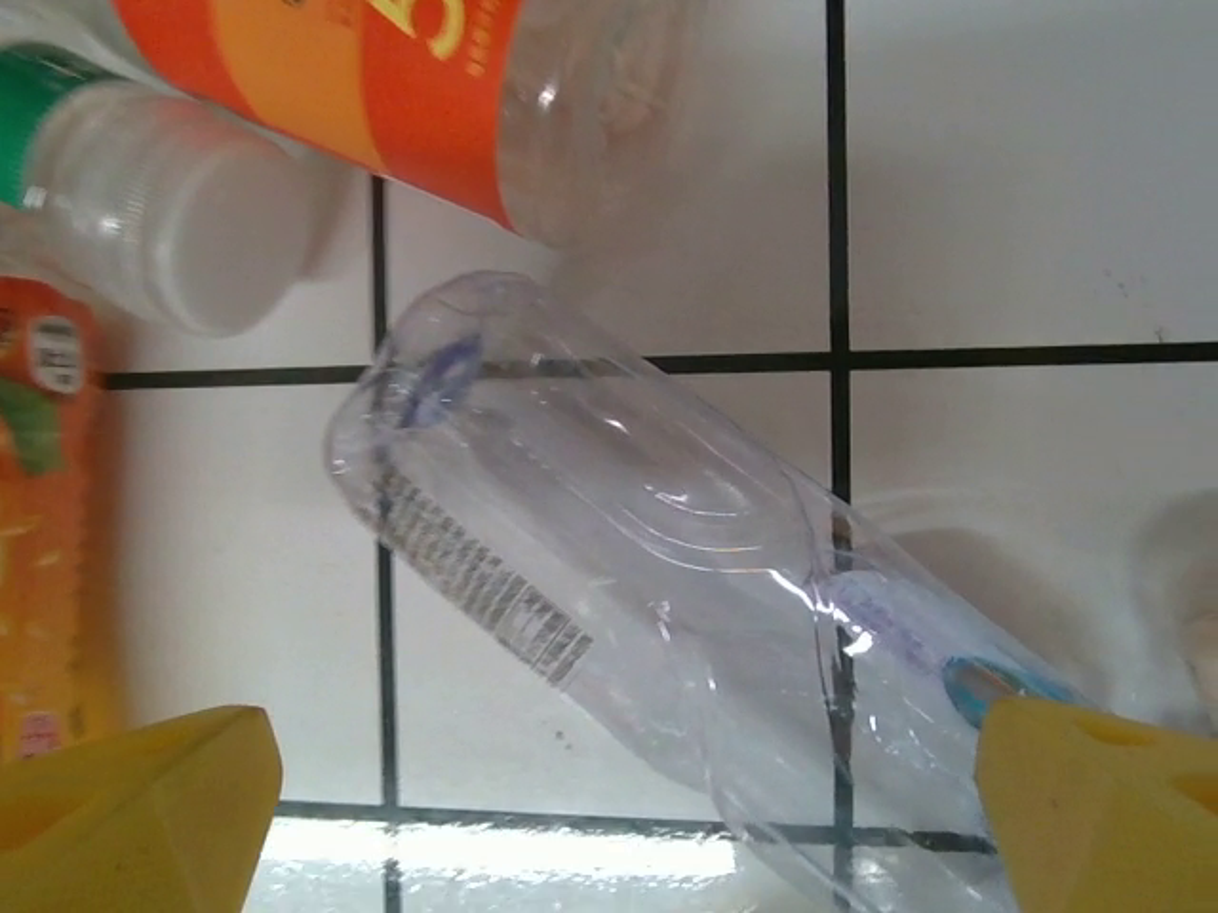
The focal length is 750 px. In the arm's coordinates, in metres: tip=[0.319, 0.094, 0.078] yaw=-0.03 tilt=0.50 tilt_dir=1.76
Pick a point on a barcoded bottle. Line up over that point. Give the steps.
Barcoded bottle: at (640, 552)
Going straight down, the gripper lands at: (661, 633)
Offset right in the image ≈ -0.004 m
Offset up in the image ≈ 0.018 m
Image right, in the arm's axes = (cos(yaw), sin(yaw)) = (cos(-0.03), sin(-0.03)) = (1.000, -0.030)
Image up, in the arm's axes = (-sin(yaw), cos(yaw)) = (0.030, 1.000)
Move = offset right * image right + offset up * image up = -0.004 * (1.000, -0.030) + 0.018 * (0.030, 1.000) = (-0.003, 0.018) m
Target = tip + move = (0.319, 0.094) + (-0.003, 0.018) = (0.316, 0.112) m
Distance to move = sqrt((-0.003)^2 + 0.018^2) = 0.018 m
Lined up to begin with (within 0.02 m)? 0.018 < 0.02, so yes
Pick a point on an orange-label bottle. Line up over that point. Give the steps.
Orange-label bottle: at (391, 84)
Going straight down, the gripper lands at: (661, 633)
Offset right in the image ≈ -0.034 m
Offset up in the image ≈ 0.091 m
Image right, in the arm's axes = (cos(yaw), sin(yaw)) = (cos(-0.03), sin(-0.03)) = (1.000, -0.030)
Image up, in the arm's axes = (-sin(yaw), cos(yaw)) = (0.030, 1.000)
Move = offset right * image right + offset up * image up = -0.034 * (1.000, -0.030) + 0.091 * (0.030, 1.000) = (-0.031, 0.092) m
Target = tip + move = (0.319, 0.094) + (-0.031, 0.092) = (0.288, 0.186) m
Distance to move = sqrt((-0.031)^2 + 0.092^2) = 0.097 m
Lined up to begin with (within 0.02 m)? 0.097 >= 0.02, so no
